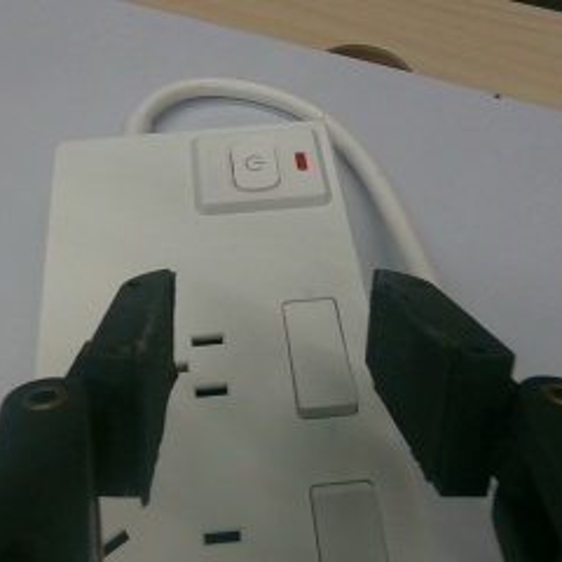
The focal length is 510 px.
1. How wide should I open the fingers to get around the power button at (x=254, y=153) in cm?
1.3 cm.
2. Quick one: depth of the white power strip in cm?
11.1 cm.
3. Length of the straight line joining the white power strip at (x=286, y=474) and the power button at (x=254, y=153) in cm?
8.9 cm.
